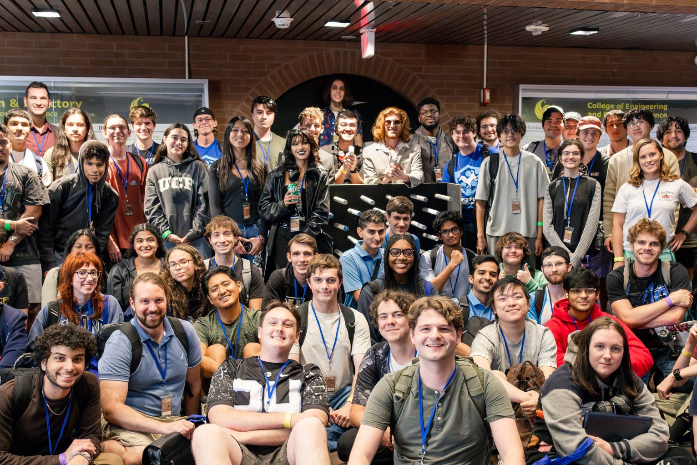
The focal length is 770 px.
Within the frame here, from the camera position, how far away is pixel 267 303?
4967 mm

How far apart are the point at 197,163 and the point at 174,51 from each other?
3.44 metres

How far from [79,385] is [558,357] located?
264cm

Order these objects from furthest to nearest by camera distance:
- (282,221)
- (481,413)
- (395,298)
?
1. (282,221)
2. (395,298)
3. (481,413)

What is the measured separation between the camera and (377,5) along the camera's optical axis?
6.75m

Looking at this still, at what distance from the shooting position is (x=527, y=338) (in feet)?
14.3

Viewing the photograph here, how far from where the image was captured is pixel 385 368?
398 centimetres

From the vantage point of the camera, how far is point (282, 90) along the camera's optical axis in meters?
9.08

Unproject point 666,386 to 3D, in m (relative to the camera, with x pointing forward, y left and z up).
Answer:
(4.53, -1.89, -0.92)

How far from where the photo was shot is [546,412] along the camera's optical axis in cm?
358

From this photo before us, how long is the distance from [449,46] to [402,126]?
3244 millimetres

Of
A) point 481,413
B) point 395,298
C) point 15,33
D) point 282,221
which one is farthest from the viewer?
point 15,33

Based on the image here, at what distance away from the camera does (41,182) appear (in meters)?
5.51

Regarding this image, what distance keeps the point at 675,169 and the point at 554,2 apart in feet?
5.29

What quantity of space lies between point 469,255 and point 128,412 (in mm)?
2687

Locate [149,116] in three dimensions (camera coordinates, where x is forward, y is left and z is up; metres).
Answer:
(6.26, 1.60, 0.93)

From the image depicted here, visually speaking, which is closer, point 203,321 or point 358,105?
point 203,321

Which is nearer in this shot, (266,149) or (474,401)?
(474,401)

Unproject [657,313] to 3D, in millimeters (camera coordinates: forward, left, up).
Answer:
(4897, -1980, -521)

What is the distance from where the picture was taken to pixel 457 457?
3.13m

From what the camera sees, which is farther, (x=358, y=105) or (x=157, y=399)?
(x=358, y=105)

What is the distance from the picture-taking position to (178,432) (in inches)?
144

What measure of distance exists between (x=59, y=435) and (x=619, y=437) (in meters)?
2.65
